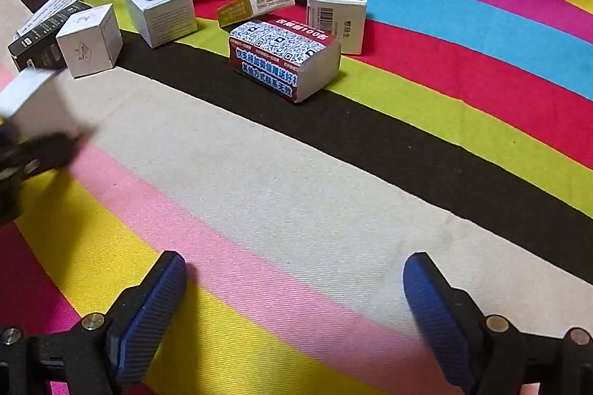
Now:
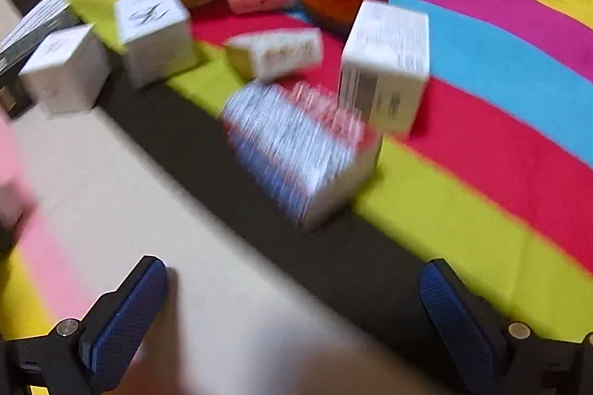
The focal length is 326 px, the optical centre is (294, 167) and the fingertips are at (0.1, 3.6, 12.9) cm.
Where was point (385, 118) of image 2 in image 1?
[342, 35]
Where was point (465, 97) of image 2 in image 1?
[400, 30]
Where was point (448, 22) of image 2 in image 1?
out of view
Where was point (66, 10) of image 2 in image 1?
[79, 0]
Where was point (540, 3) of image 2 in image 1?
out of view
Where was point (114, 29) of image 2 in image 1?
[124, 14]
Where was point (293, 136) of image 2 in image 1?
[281, 41]
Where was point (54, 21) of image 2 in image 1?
[73, 6]
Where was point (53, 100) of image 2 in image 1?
[81, 63]
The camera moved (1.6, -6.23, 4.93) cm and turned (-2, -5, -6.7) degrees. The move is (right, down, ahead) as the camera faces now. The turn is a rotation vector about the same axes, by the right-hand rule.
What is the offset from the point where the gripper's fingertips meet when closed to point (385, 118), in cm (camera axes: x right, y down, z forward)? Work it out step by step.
In image 1: (342, 35)
Lens distortion: too large to triangulate
Depth by eye ≈ 14.9 cm
Right of the camera ≈ 4.3 cm
Down from the camera ≈ -2.3 cm
From the fingertips = (right, down, depth) - fingertips = (4.3, -2.3, 14.9) - (0.1, 3.6, 12.9) = (4.2, -5.9, 2.0) cm
Between the fingers? no
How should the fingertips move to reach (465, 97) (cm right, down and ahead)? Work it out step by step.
In image 1: (400, 30)
Lens distortion: too large to triangulate
Depth by eye ≈ 16.5 cm
Right of the camera ≈ 9.8 cm
Down from the camera ≈ -4.0 cm
From the fingertips = (right, down, depth) - fingertips = (9.8, -4.0, 16.5) - (0.1, 3.6, 12.9) = (9.7, -7.6, 3.6) cm
Between the fingers? no
